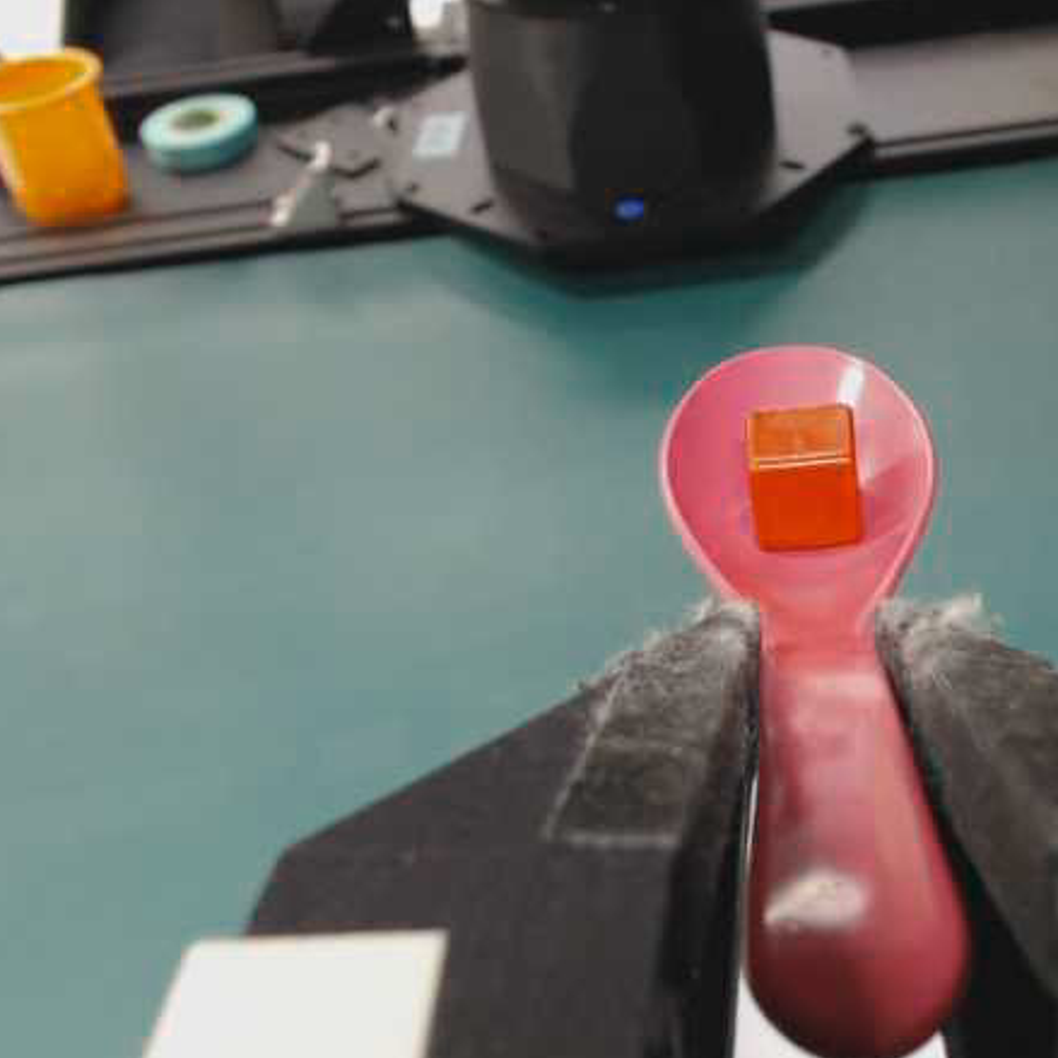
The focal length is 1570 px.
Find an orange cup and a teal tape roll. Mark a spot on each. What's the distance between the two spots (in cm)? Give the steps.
Orange cup: pixel (49, 136), depth ≈ 66.7 cm
Teal tape roll: pixel (203, 131), depth ≈ 72.9 cm
Offset across the image ≈ 4.9 cm
Depth offset = 72.9 - 66.7 = 6.2 cm
Straight-line distance = √(offset across the image² + depth offset²) = √(4.9² + 6.2²) = 7.9 cm
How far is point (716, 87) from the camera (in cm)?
60.4
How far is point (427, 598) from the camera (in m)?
0.49
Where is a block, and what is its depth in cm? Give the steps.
Pixel: (806, 471)
Opposite edges: (750, 483), (858, 473)
Size in pixels = √((858 - 750)² + (483 - 473)²) = 108 px
True size ≈ 1.3 cm
Distance = focal length × true size / size in pixels = 1570 × 1.3 / 108 = 18.9 cm
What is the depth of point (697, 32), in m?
0.58
